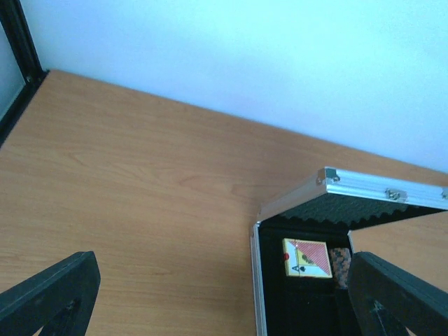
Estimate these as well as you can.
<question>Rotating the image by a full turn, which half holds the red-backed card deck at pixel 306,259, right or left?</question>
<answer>Right</answer>
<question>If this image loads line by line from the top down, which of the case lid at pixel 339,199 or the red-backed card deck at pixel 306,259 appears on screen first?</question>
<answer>The case lid</answer>
